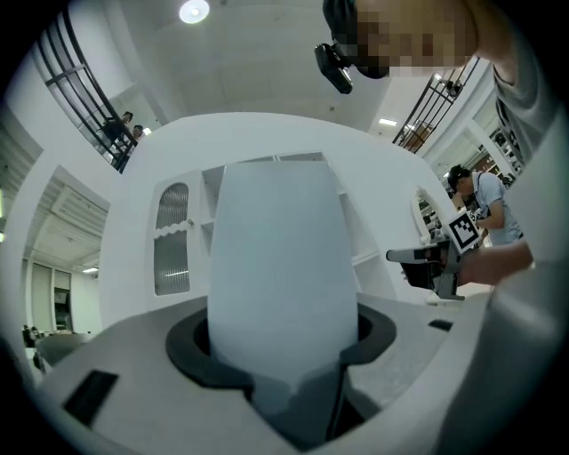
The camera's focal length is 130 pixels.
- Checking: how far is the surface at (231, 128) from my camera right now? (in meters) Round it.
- Approx. 1.16 m
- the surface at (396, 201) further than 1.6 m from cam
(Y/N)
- N
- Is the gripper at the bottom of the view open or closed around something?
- It looks closed around a large, smooth, pale object.
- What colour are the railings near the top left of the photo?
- The railings are black.
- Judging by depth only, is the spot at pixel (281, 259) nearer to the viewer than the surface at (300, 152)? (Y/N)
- Y
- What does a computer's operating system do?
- It manages the computer's hardware and lets other programs run on it.
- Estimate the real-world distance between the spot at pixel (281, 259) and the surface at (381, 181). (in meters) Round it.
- Approx. 1.33 m
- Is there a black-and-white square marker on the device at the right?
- Yes, there is.
